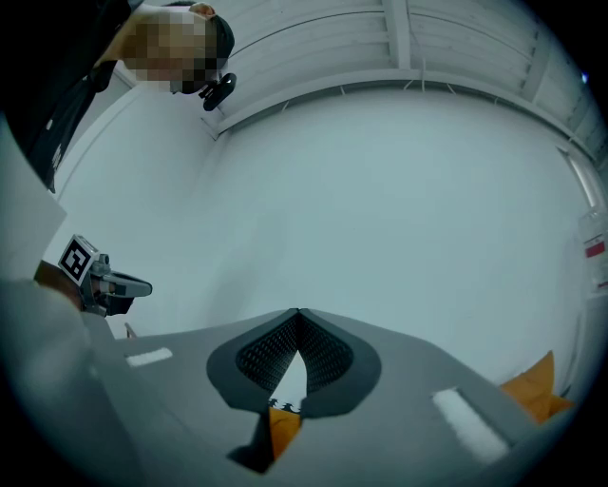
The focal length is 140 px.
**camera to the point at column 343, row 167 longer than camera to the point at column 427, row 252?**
yes

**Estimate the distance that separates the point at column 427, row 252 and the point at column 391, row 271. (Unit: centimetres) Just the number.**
16.3

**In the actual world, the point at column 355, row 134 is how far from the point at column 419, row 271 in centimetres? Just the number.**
80.7

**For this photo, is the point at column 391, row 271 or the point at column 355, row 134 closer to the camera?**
point at column 391, row 271

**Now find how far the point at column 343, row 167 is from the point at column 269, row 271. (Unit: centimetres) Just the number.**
62.8

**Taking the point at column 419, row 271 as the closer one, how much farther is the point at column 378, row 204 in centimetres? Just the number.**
12.7

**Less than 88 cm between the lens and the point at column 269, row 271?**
yes

